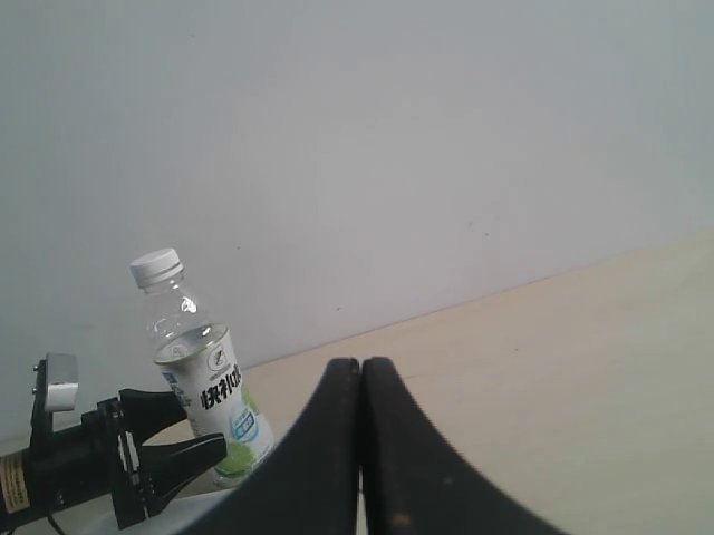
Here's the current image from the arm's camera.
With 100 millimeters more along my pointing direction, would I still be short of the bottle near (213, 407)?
Yes
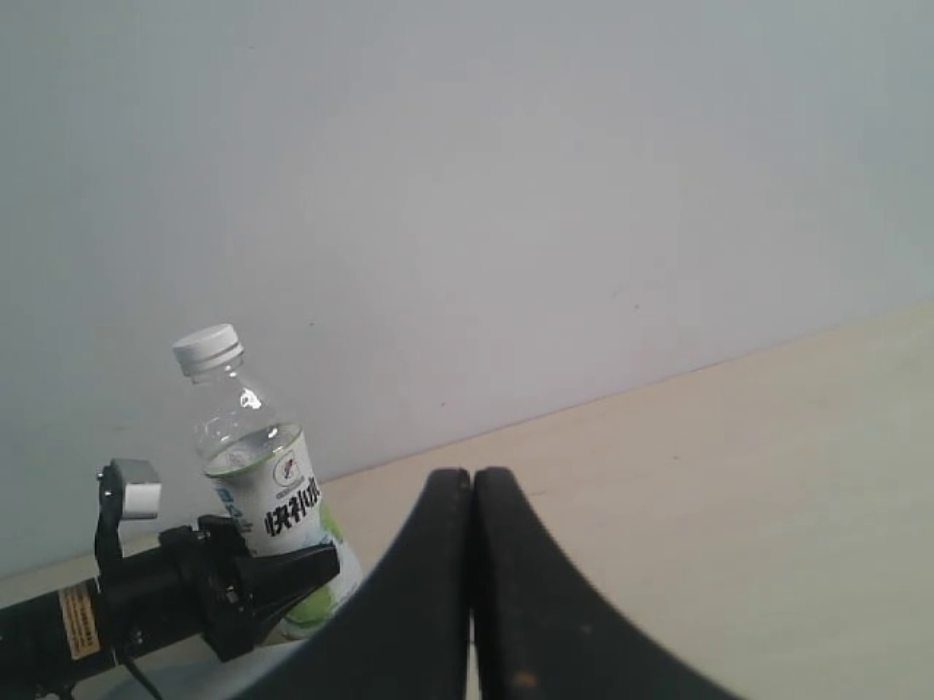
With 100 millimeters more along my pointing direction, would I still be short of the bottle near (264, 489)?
Yes
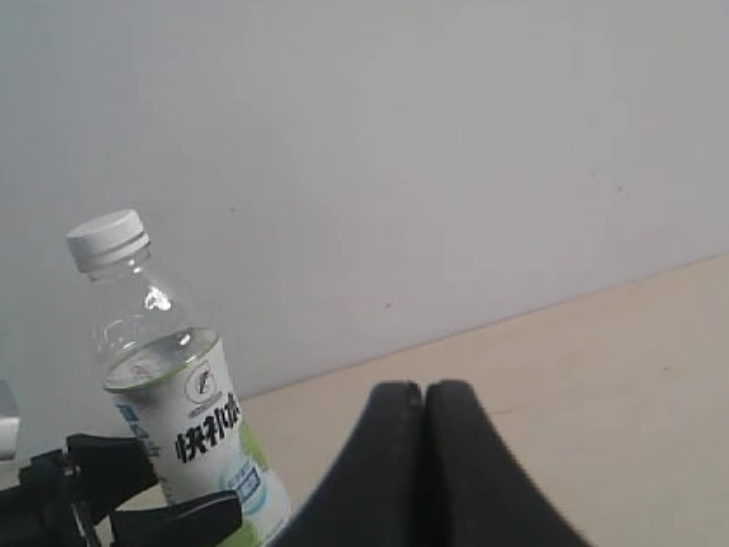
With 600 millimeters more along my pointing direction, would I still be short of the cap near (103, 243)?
No
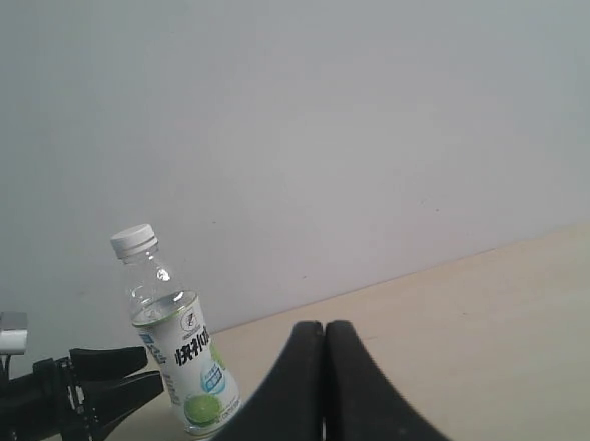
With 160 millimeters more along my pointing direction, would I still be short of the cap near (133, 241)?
Yes
